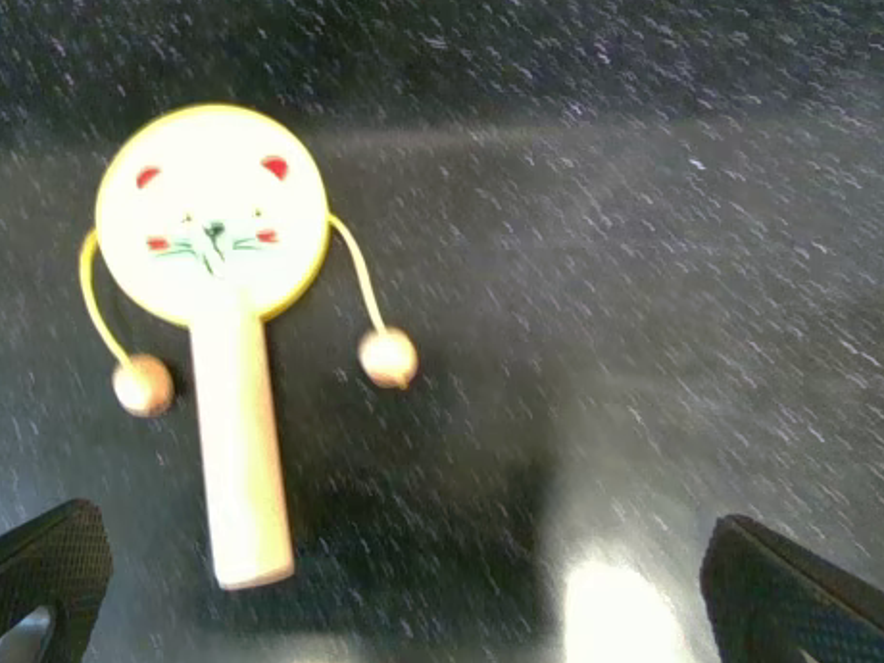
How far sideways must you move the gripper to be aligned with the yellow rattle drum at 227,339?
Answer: 3.7 cm to the left.
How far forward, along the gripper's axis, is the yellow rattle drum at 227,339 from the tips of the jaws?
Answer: ~3.7 cm.
